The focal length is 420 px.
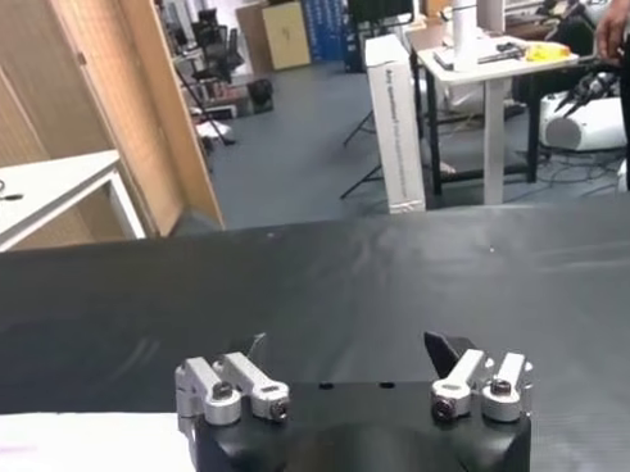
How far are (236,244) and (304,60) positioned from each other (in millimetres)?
6834

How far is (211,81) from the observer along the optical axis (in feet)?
18.443

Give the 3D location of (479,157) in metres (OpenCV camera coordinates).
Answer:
(1.026, -0.491, 2.610)

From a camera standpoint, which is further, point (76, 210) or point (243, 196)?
point (243, 196)

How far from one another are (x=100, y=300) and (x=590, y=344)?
1.741 feet

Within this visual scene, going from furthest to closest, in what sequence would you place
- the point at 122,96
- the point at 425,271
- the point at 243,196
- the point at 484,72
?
1. the point at 243,196
2. the point at 122,96
3. the point at 484,72
4. the point at 425,271

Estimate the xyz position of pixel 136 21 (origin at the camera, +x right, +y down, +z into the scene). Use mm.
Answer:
(-867, -1045, 2085)

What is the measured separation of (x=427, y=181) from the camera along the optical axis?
2.433 m

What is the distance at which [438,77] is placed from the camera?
1211mm

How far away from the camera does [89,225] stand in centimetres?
239.6

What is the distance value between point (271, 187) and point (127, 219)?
5.341 ft

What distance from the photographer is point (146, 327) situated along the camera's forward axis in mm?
466

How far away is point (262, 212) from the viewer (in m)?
2.577

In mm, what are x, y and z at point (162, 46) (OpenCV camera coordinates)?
(-705, -875, 1981)

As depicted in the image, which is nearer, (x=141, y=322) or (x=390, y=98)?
(x=141, y=322)

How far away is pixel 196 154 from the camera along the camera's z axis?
2.165 metres

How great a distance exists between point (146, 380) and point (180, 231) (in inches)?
86.11

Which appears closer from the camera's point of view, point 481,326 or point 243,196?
point 481,326

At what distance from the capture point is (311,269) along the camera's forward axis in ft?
1.627

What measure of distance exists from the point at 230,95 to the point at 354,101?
1.770 m

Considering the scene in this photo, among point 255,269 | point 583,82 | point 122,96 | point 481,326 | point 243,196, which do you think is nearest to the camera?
point 481,326

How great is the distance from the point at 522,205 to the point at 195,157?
1.934 metres

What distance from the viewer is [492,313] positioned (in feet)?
1.226
